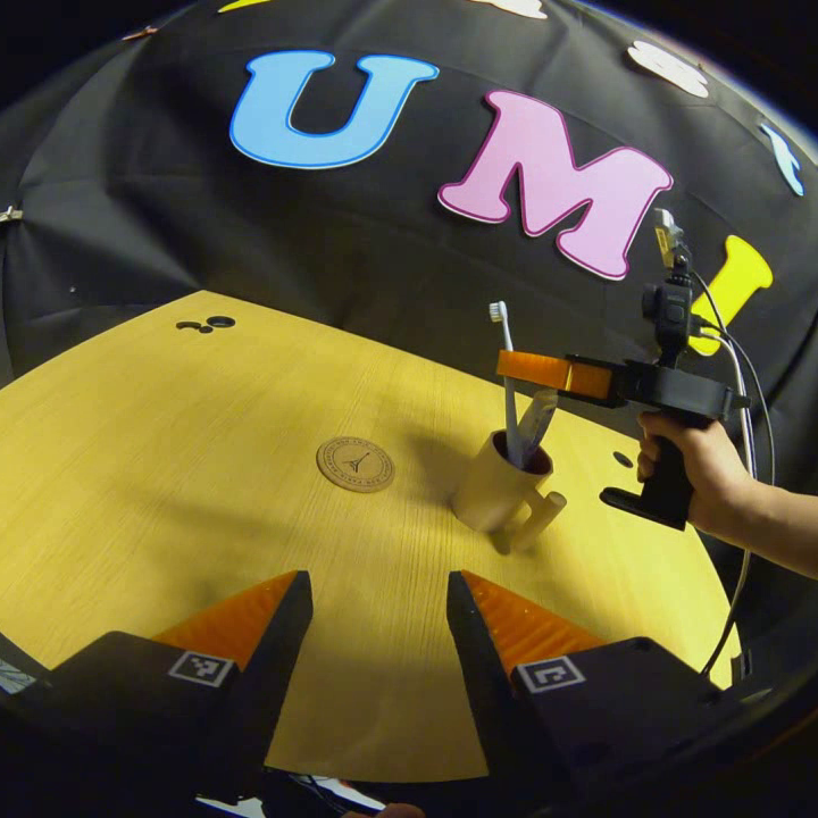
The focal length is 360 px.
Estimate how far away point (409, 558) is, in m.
0.312
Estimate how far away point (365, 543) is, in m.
0.312
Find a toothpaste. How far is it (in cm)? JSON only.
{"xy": [536, 411], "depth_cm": 31.6}
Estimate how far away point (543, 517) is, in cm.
31.5
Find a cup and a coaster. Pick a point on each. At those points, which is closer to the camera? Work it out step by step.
Cup: pixel (494, 491), depth ≈ 34.1 cm
Coaster: pixel (355, 464), depth ≈ 39.9 cm
Depths: 34.1 < 39.9
Closer: cup
